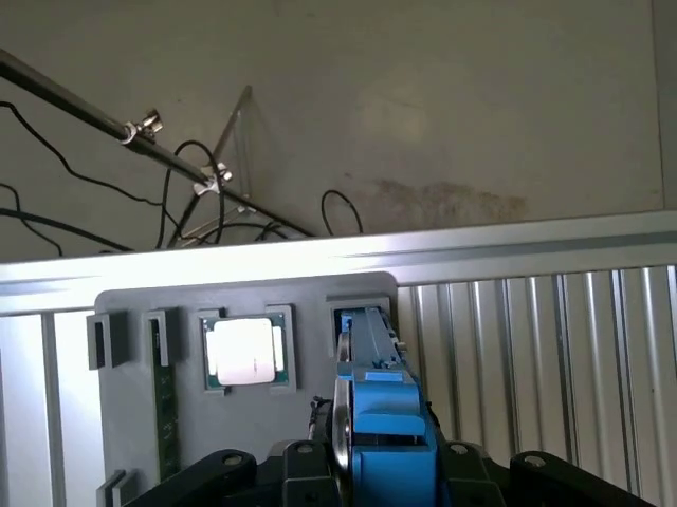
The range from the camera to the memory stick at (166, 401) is two hundred seventy-two millimetres.
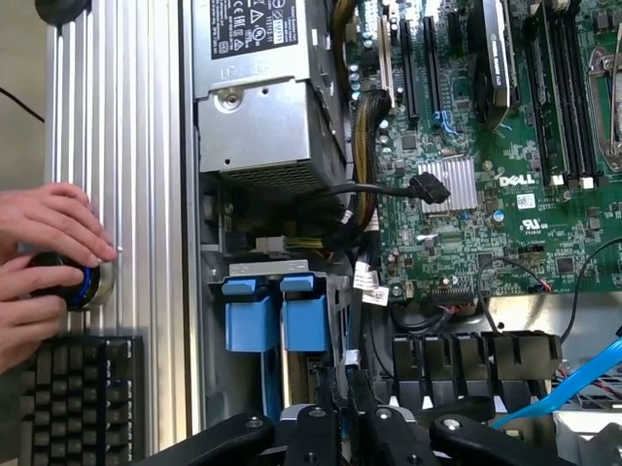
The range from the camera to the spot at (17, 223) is three hundred thirty-nine millimetres.
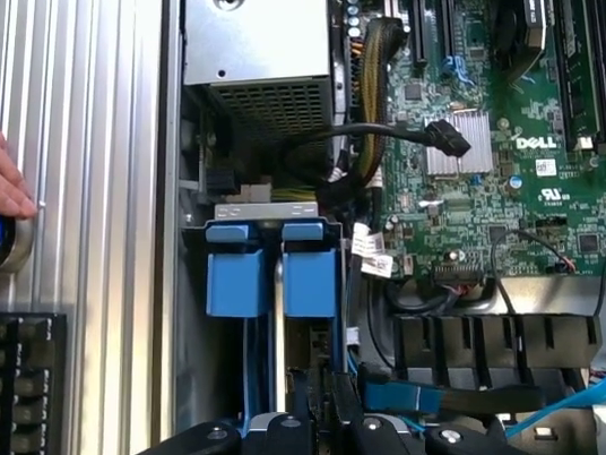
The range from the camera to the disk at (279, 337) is one hundred eighty-nine millimetres.
